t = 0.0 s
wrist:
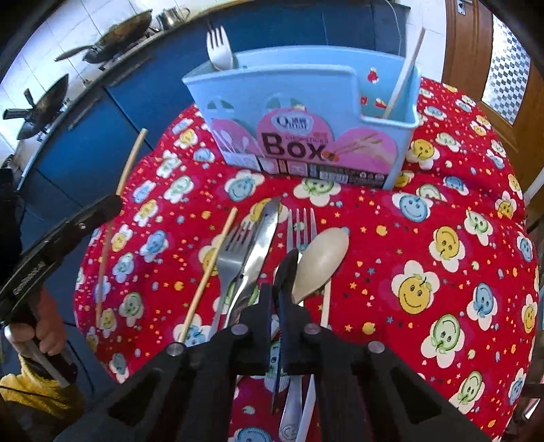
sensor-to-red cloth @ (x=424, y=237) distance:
134 mm
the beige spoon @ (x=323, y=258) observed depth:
139 mm
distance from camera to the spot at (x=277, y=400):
113 mm
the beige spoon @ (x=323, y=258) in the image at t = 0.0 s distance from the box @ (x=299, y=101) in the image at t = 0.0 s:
109 mm
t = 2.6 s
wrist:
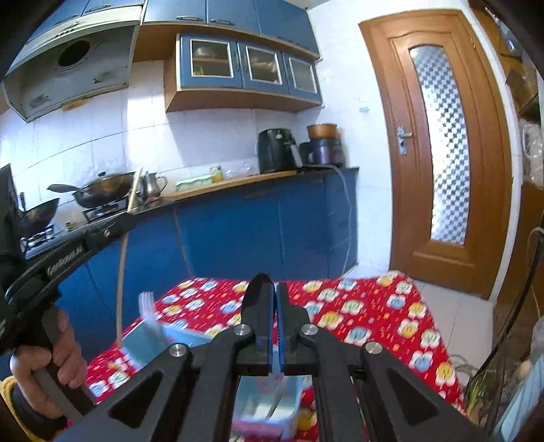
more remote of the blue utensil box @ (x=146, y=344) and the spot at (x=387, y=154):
the spot at (x=387, y=154)
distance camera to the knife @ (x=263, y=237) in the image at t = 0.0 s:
167 mm
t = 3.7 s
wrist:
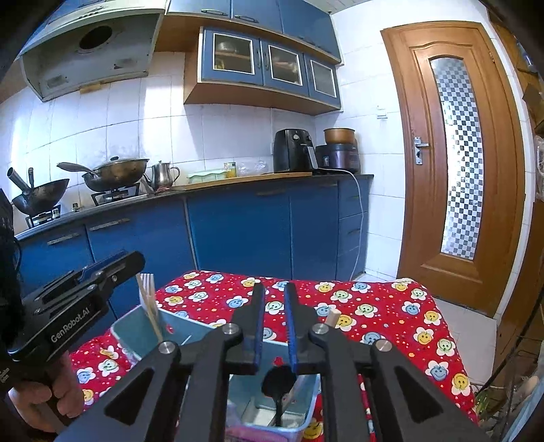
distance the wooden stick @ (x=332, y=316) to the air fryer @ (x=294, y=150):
1168 mm
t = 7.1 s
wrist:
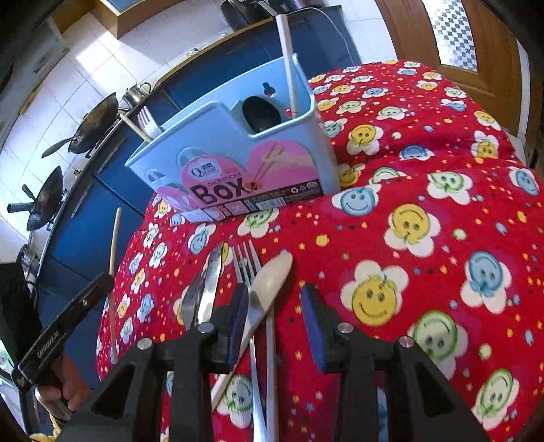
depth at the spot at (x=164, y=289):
208 mm
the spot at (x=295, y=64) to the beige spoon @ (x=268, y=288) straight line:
158 mm
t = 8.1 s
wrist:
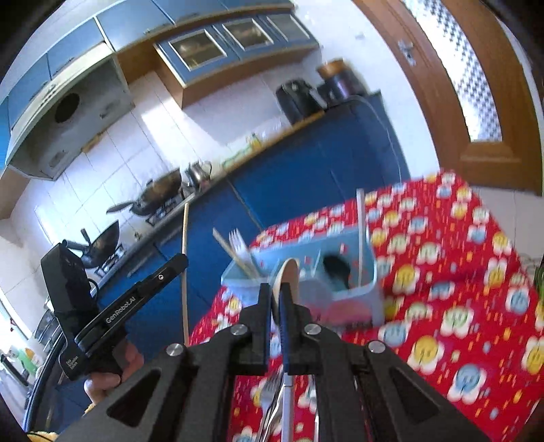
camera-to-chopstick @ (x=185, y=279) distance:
217 mm
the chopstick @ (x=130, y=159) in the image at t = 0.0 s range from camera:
133 mm
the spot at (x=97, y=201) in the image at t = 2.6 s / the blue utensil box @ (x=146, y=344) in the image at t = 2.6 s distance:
763 mm
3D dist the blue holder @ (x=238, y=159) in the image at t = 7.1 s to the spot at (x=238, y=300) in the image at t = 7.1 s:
100 mm
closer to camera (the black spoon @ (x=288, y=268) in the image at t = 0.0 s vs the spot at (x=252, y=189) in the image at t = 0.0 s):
the black spoon @ (x=288, y=268) in the image at t = 0.0 s
